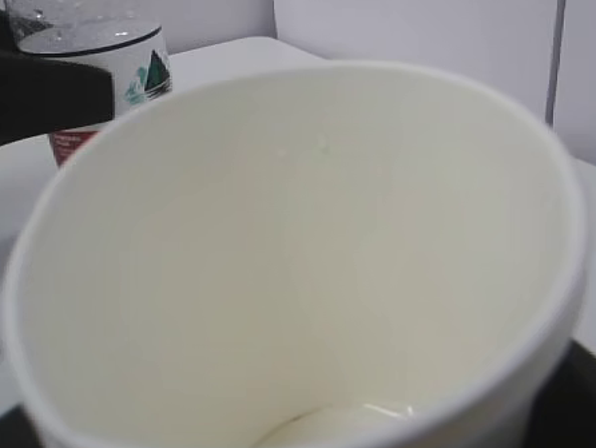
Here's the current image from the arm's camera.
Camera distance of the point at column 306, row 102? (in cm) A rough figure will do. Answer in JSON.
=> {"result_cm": 12}
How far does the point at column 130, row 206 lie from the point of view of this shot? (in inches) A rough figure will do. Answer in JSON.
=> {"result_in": 4}
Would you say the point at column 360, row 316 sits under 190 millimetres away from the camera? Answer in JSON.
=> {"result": true}
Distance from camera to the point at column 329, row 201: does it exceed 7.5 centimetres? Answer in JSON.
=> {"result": true}
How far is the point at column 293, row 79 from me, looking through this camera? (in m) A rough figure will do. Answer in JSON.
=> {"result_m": 0.12}
